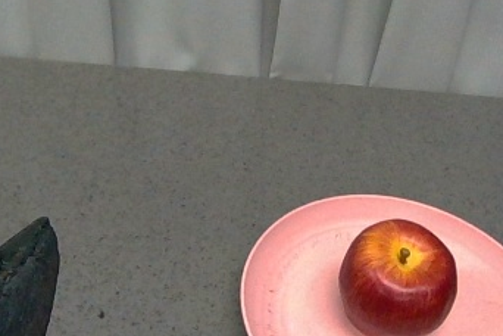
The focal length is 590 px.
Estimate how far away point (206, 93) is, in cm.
71.6
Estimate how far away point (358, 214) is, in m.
0.506
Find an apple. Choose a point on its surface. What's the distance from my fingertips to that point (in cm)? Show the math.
Where the fingertips would meet: at (303, 239), depth ≈ 10.2 cm
Apple: at (399, 270), depth ≈ 38.5 cm
Forward = object depth - fingertip depth = 38.5 - 10.2 = 28.3 cm
Right of the fingertips ≈ 9.2 cm
Down from the fingertips ≈ 7.2 cm
Straight-line distance = sqrt(forward^2 + right^2 + down^2) = sqrt(28.3^2 + 9.2^2 + 7.2^2) = 30.6 cm
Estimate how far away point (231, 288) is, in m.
0.458
